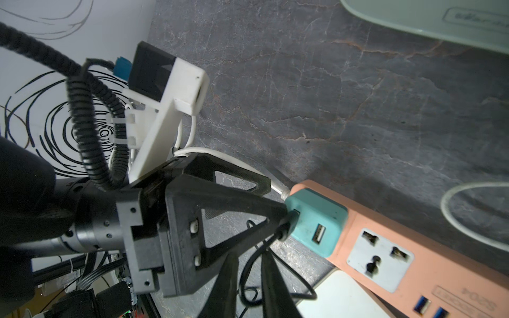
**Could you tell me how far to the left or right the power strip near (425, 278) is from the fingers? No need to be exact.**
right 5 inches

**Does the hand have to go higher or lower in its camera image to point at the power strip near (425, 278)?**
down

